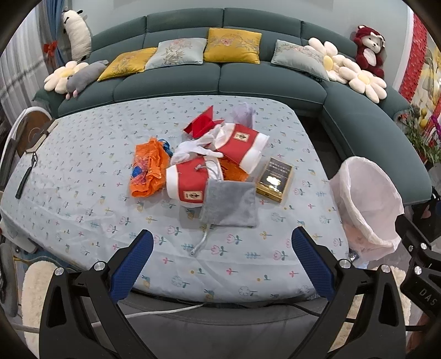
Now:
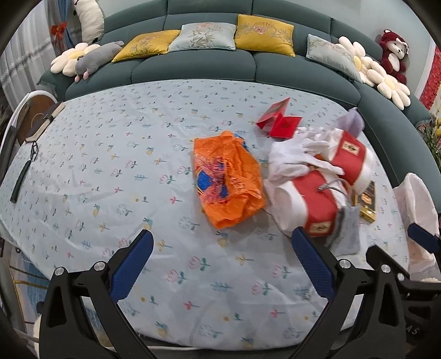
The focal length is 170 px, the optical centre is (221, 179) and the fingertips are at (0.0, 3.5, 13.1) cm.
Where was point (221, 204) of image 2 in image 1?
[143, 185]
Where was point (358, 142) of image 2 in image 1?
[251, 131]
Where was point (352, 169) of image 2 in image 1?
[237, 153]
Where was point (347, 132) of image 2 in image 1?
[240, 125]
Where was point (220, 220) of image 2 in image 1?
[134, 191]
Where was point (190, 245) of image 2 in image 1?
[122, 210]
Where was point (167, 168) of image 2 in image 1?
[119, 165]
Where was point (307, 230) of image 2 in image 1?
[182, 197]
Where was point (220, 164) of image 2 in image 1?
[147, 160]
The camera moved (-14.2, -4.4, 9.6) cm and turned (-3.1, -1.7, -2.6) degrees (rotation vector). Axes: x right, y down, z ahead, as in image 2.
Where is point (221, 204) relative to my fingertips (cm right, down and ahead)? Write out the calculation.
In image 1: (143, 185)
Lens distortion: too large to triangulate
Estimated depth ≈ 20.6 cm
Right of the camera = (x − centre x) × depth / focal length = (221 − 221) × 20.6 / 170 = 0.0 cm
Down from the camera = (y − centre y) × depth / focal length = (204 − 179) × 20.6 / 170 = 3.0 cm
Offset = (right, down, depth) − fingertips = (0.0, 3.0, 20.6) − (0.0, 3.5, 13.1) = (0.0, -0.5, 7.5) cm
Would the fingertips close on that exact spot? no
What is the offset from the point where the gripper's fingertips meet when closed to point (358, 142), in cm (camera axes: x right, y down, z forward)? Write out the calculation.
In image 1: (251, 131)
Lens distortion: too large to triangulate
Estimated depth ≈ 19.0 cm
Right of the camera ≈ 20.7 cm
Down from the camera ≈ -5.6 cm
Offset = (right, down, depth) − fingertips = (20.7, -5.6, 19.0) − (0.0, 3.5, 13.1) = (20.7, -9.1, 5.9) cm
Would the fingertips close on that exact spot? no
